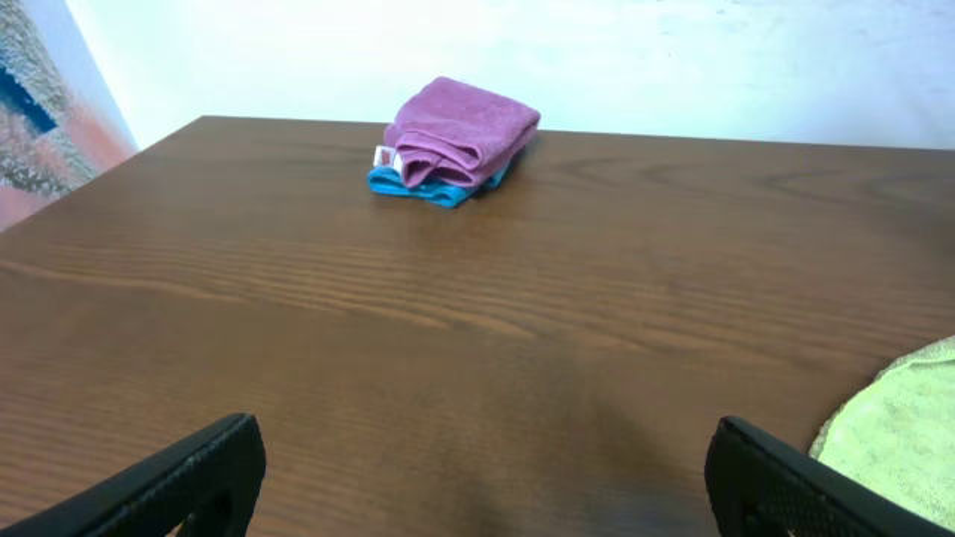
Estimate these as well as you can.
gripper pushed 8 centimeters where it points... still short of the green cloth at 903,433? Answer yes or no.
Yes
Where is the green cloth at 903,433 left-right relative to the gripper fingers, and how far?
Right 22.9 centimeters
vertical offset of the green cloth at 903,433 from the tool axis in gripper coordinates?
Down 12.2 centimeters
